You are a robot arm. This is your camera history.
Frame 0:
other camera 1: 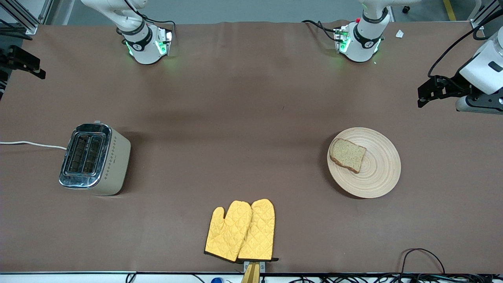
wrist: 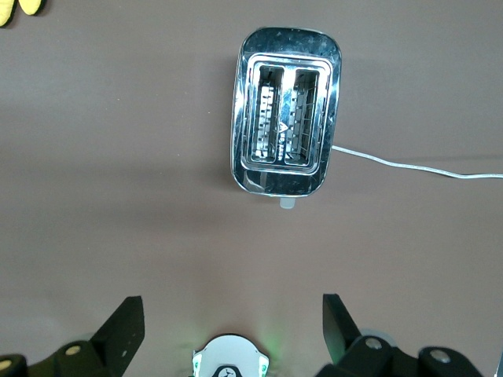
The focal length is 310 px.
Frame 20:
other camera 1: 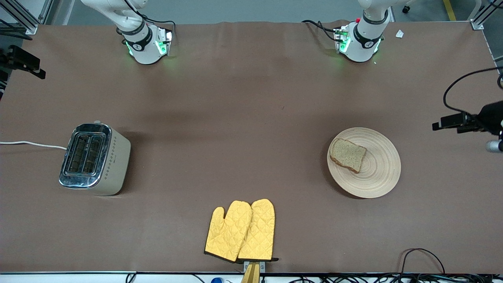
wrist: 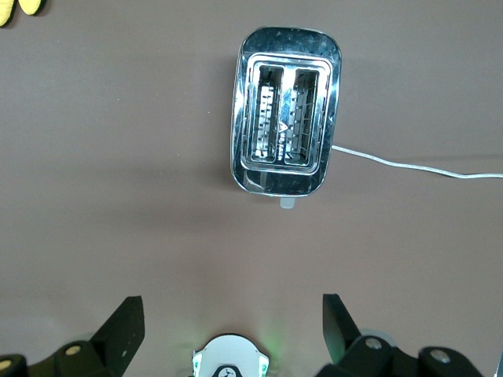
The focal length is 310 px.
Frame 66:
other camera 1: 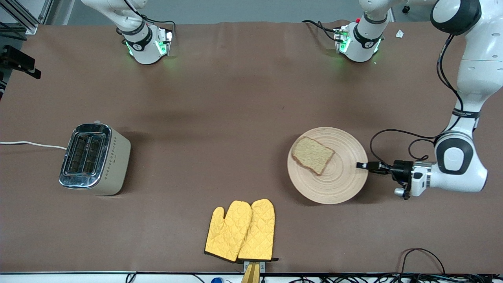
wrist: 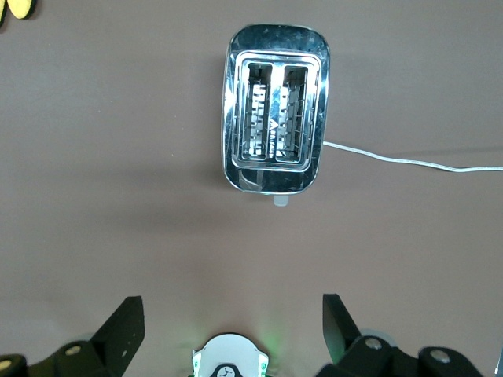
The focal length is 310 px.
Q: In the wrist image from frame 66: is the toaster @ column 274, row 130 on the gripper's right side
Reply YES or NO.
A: YES
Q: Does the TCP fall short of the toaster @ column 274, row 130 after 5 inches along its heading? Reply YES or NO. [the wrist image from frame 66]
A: YES
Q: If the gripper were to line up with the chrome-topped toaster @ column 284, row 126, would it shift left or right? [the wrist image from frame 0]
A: Going by the photo, right.
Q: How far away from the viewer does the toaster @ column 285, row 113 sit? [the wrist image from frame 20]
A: 17.6 inches.
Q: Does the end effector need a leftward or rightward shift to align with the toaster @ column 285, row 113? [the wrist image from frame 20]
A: Confirmed: right.
